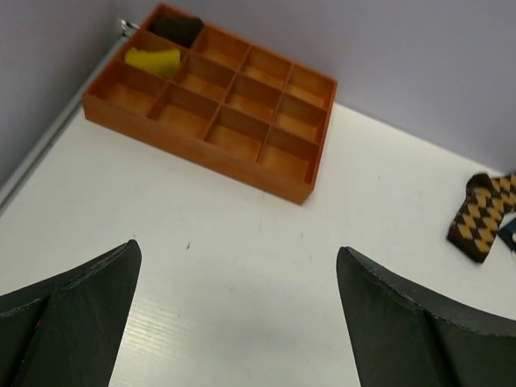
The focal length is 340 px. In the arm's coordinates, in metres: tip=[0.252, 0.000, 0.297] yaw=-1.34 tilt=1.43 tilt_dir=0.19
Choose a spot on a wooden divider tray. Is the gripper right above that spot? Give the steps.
Wooden divider tray: pixel (185, 113)
Where the gripper would land: (171, 351)
Error right in the image ≈ -0.027 m, ignoring height (the point only appears right of the landing spot because of the viewpoint)
Error up in the image ≈ 0.354 m
Image right, in the arm's axes = (cos(yaw), sin(yaw)) = (cos(-1.34), sin(-1.34)) = (0.229, -0.973)
Image up, in the arm's axes = (-sin(yaw), cos(yaw)) = (0.973, 0.229)
Move = error right * image right + error up * image up = -0.027 * (0.229, -0.973) + 0.354 * (0.973, 0.229) = (0.338, 0.107) m
New position = tip + move = (0.252, 0.000) + (0.338, 0.107) = (0.590, 0.107) m
Distance to move = sqrt(0.338^2 + 0.107^2) = 0.355 m
Lined up (within 0.02 m)? 0.355 >= 0.02, so no
